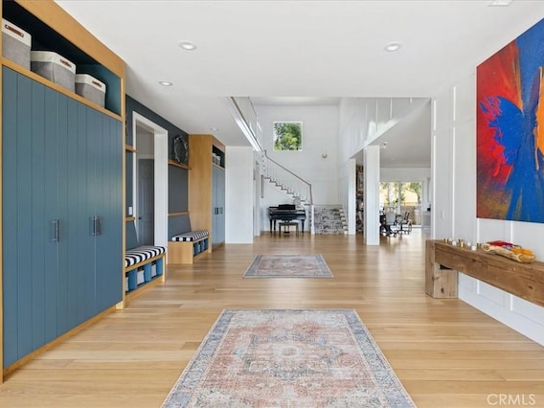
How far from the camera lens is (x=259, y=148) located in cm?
1051

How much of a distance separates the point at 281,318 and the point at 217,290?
1330 mm

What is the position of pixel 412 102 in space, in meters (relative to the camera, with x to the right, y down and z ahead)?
(2.40, -1.72, 5.26)

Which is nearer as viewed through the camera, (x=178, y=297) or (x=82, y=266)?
(x=82, y=266)

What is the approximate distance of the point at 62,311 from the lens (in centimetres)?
263

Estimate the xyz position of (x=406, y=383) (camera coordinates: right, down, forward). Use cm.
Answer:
(88, 117, 200)

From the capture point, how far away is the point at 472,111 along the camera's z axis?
3426 mm

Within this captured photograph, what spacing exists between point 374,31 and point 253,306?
9.90 feet

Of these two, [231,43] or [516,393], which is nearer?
[516,393]

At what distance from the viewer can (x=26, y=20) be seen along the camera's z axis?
8.49 feet

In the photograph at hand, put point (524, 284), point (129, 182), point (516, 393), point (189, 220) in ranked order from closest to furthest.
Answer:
point (516, 393) → point (524, 284) → point (129, 182) → point (189, 220)

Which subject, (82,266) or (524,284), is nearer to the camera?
(524,284)

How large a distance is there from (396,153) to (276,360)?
909cm

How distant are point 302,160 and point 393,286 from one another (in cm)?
1007

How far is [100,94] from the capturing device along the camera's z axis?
3.25 meters

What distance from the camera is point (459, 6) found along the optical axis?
235cm

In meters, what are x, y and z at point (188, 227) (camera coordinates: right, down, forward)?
(-1.87, 0.53, 7.11)

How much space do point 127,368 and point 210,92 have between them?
343cm

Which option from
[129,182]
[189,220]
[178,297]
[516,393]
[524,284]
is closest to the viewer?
[516,393]

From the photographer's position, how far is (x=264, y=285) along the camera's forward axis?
442 centimetres

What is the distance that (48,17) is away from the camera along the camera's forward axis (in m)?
2.46

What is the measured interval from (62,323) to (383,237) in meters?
9.63

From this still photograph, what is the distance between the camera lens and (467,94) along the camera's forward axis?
11.7ft
